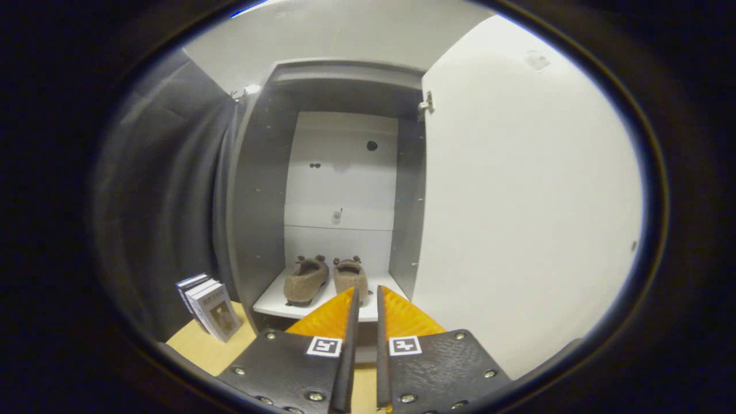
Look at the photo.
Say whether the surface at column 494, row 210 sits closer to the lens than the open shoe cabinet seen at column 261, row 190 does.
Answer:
Yep.
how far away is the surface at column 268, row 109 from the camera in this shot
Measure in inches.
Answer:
Along the camera's viewing axis, the surface at column 268, row 109 is 12.0 inches out.
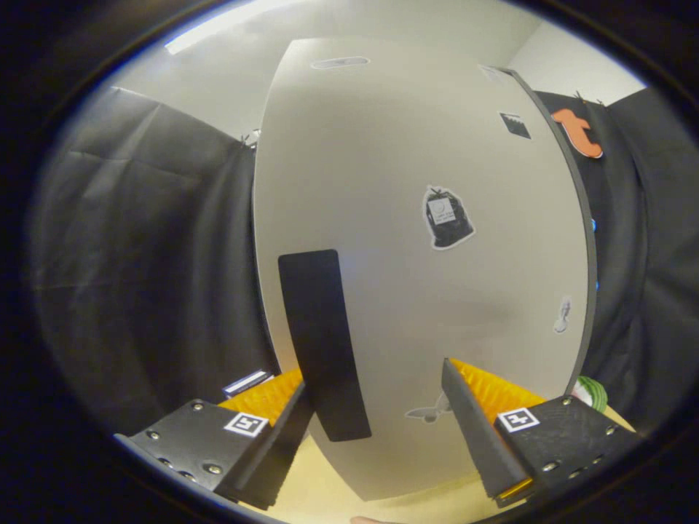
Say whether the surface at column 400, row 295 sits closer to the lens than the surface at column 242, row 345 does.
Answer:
Yep.
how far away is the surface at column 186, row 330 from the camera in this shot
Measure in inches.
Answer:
Along the camera's viewing axis, the surface at column 186, row 330 is 21.6 inches out.
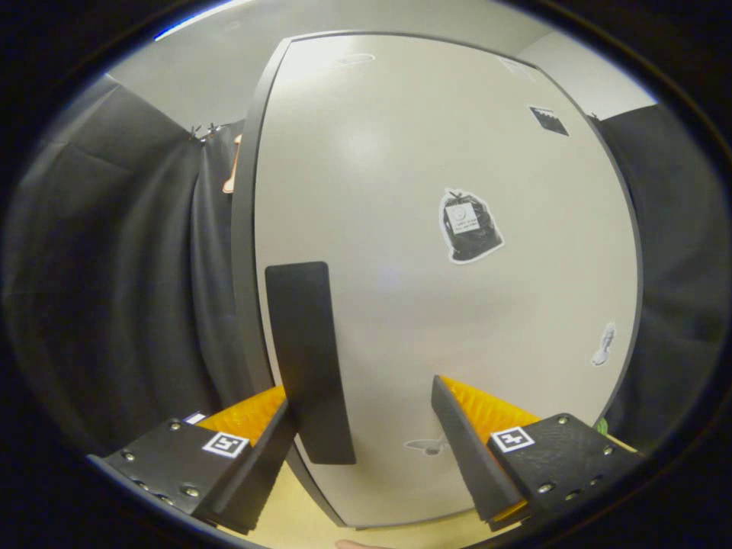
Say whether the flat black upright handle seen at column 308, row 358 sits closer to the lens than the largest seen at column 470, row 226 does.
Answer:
Yep.
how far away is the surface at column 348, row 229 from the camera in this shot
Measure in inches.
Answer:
Along the camera's viewing axis, the surface at column 348, row 229 is 5.4 inches out.
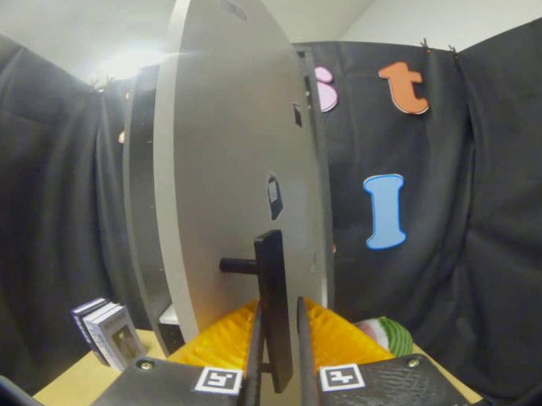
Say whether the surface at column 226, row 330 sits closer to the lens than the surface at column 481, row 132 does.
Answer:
Yep.
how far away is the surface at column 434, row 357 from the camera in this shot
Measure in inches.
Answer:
Along the camera's viewing axis, the surface at column 434, row 357 is 33.3 inches out.
